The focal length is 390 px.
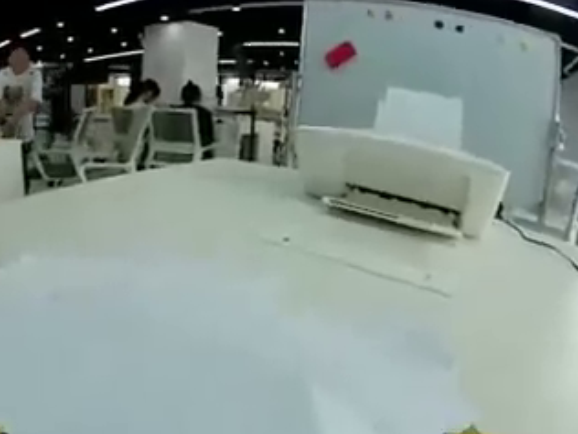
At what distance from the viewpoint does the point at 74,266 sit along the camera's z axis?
36.7cm

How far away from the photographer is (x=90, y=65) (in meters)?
4.929

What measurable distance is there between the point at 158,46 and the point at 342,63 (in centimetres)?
523.4

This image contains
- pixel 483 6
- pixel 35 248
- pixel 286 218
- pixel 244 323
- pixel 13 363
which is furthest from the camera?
pixel 483 6

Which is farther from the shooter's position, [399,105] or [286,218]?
[399,105]

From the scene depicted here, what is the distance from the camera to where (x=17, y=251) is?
0.382 metres

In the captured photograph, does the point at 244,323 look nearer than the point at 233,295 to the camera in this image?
Yes

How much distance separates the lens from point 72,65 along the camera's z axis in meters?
4.800

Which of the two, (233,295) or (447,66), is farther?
(447,66)

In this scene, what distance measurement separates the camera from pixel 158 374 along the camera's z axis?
23.1 centimetres

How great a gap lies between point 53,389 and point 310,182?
67.8 centimetres

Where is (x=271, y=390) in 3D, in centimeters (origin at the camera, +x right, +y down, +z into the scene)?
(-0.9, 11.4, 23.5)

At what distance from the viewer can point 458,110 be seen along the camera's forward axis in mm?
922

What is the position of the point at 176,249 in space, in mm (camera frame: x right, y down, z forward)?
(-135, 39, 447)

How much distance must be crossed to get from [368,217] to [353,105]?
2.161ft

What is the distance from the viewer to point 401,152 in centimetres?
70.3

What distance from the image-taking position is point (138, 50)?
17.750 ft

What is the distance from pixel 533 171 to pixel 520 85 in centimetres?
26.9

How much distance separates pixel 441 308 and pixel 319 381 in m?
0.199

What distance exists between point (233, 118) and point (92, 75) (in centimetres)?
283.2

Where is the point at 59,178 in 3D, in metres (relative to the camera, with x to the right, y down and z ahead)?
(-1.723, -0.339, 2.550)

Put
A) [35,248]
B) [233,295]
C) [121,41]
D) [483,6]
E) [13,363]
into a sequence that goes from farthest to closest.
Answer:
[121,41] → [483,6] → [35,248] → [233,295] → [13,363]

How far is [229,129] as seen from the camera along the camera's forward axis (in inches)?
148.40
